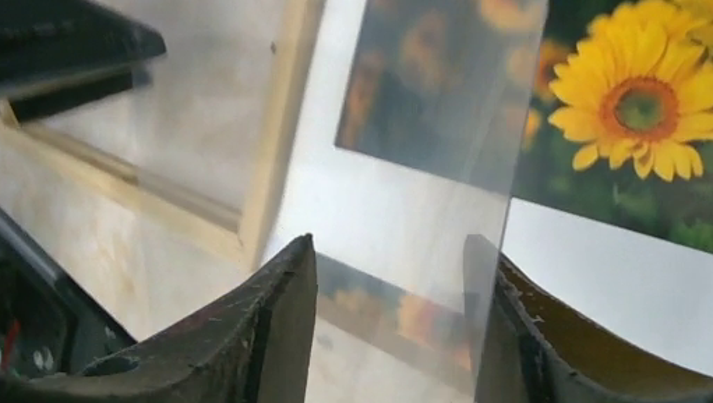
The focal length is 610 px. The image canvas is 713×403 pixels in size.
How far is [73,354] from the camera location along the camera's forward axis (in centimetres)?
44.2

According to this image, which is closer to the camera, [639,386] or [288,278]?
[639,386]

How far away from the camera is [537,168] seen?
22.0 cm

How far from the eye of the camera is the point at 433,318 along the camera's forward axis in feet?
0.82

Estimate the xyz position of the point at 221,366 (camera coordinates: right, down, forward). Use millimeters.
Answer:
(-17, 20, 78)

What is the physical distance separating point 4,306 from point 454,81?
404mm

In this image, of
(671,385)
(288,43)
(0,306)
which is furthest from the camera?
(0,306)

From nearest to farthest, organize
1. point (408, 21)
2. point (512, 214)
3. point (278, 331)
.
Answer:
point (278, 331) < point (512, 214) < point (408, 21)

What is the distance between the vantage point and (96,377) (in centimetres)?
7.1

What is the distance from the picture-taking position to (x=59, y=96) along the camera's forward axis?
1.216 ft

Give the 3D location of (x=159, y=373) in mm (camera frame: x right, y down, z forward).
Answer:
(-23, 20, 74)

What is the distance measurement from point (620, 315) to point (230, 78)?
0.24 meters

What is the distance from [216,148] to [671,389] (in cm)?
31.0

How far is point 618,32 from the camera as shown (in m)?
0.20

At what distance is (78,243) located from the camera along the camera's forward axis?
45.0cm

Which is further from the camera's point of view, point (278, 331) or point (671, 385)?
point (278, 331)

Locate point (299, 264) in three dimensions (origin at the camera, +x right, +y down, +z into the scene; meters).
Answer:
(-0.011, 0.013, 0.127)

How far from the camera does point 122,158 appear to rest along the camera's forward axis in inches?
16.28

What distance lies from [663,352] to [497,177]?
0.275 ft

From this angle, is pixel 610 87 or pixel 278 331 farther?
pixel 610 87

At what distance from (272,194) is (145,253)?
0.12 m

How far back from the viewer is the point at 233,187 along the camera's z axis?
33.6 cm
